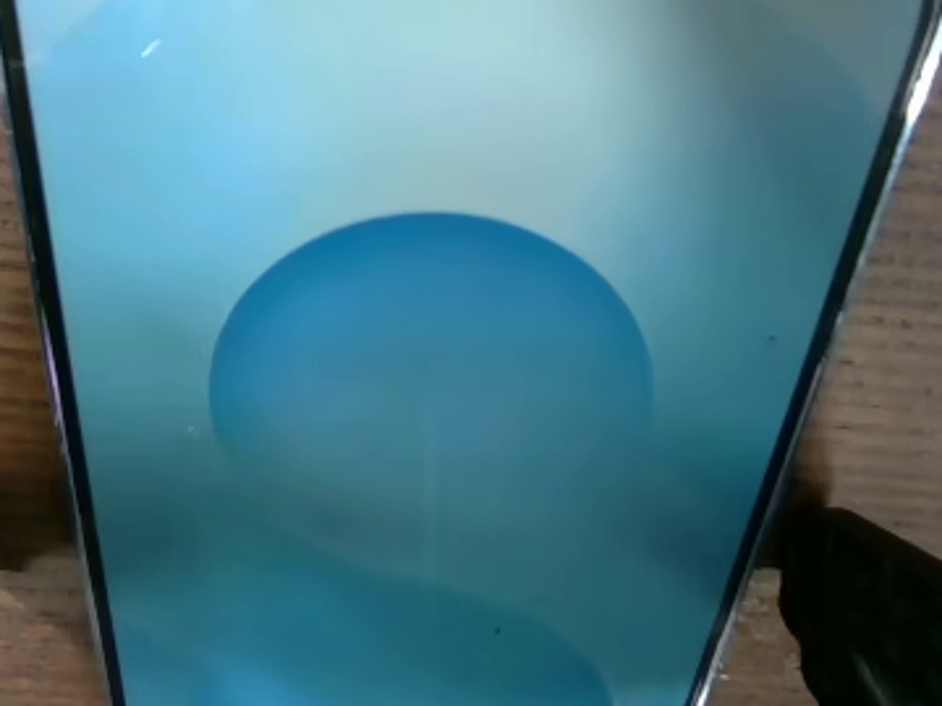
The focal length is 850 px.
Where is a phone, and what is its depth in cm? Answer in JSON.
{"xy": [464, 116], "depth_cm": 6.8}
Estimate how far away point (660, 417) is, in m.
0.082
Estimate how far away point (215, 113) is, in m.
0.068
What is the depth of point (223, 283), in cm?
7.5
